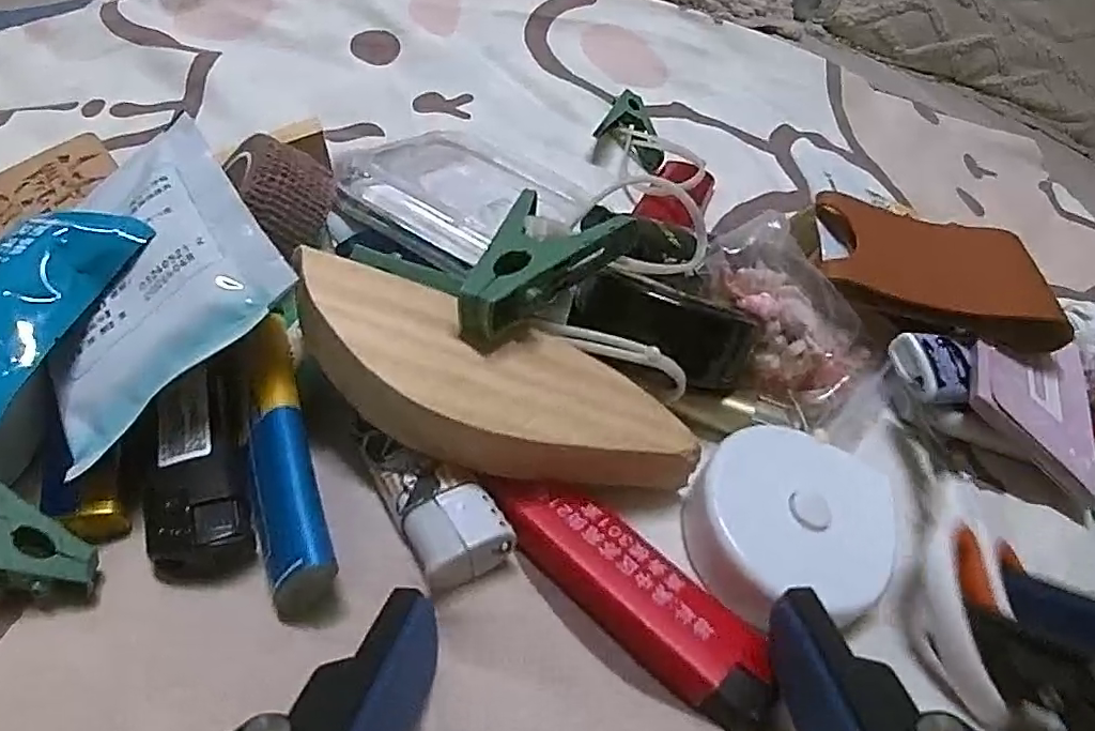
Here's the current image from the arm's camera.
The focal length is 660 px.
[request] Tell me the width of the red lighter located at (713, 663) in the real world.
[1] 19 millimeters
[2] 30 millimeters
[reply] 1
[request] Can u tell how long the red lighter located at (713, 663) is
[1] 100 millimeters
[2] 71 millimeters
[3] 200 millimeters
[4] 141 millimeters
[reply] 2
